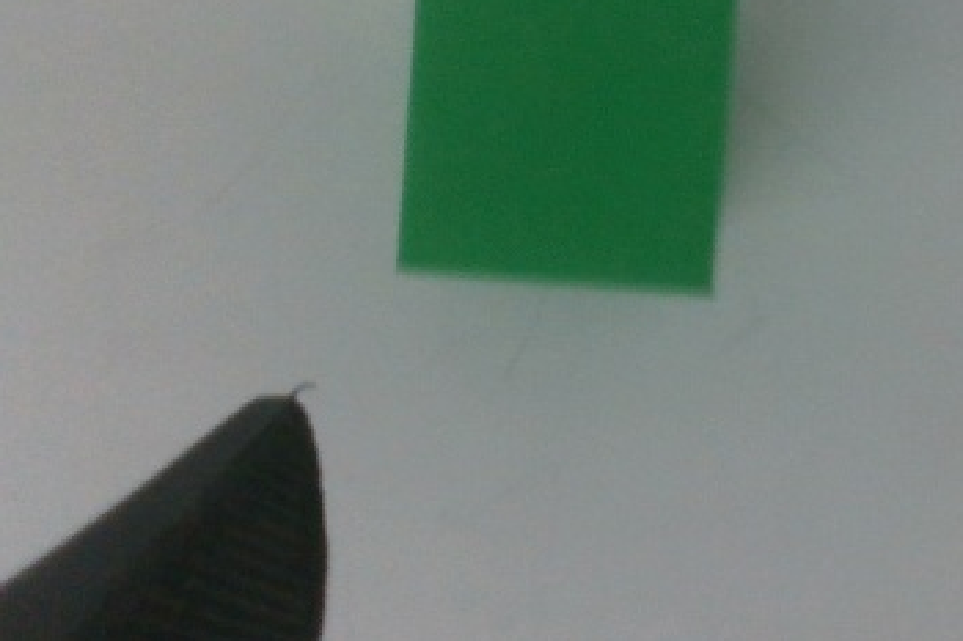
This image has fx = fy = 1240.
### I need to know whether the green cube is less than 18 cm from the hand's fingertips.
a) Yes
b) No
a

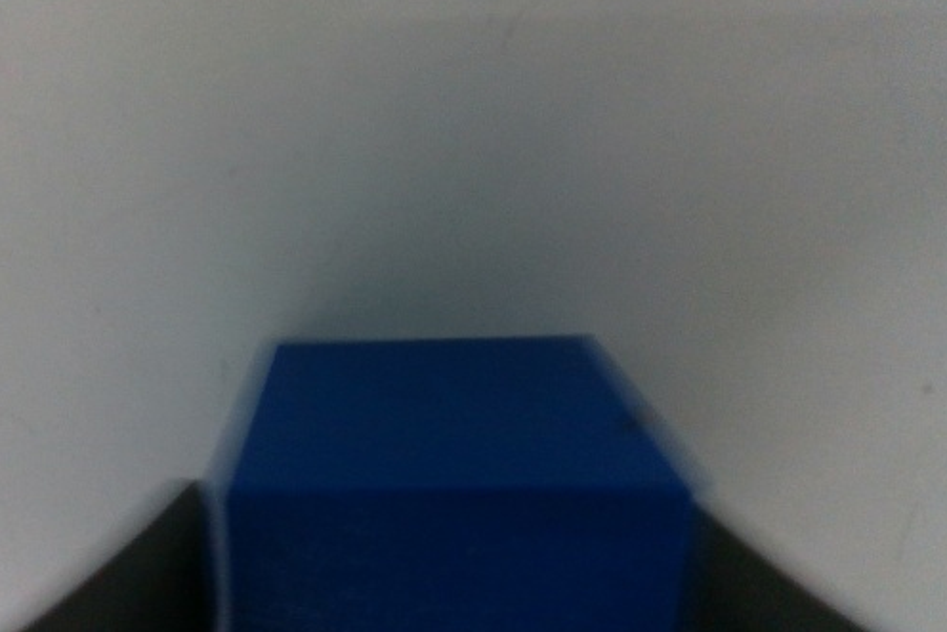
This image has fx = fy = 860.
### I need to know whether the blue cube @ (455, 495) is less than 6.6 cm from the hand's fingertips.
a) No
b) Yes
b

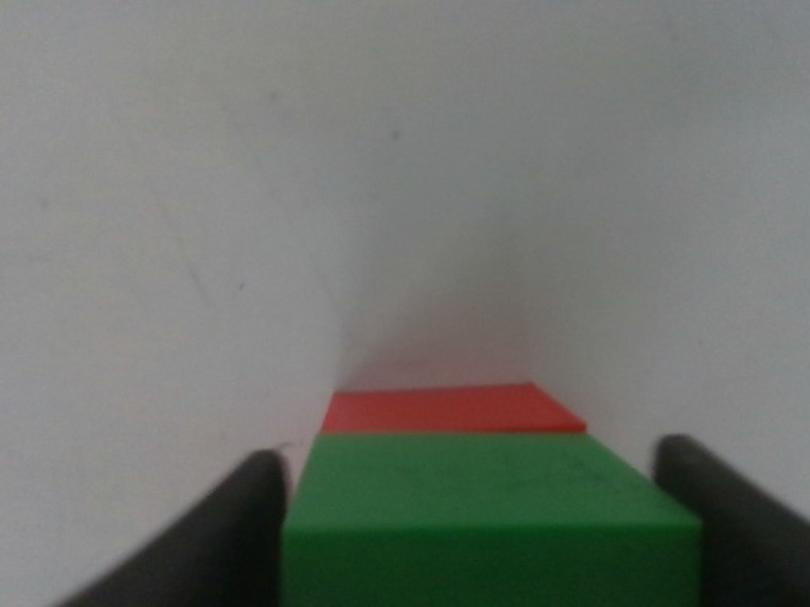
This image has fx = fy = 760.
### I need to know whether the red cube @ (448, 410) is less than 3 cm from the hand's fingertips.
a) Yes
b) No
b

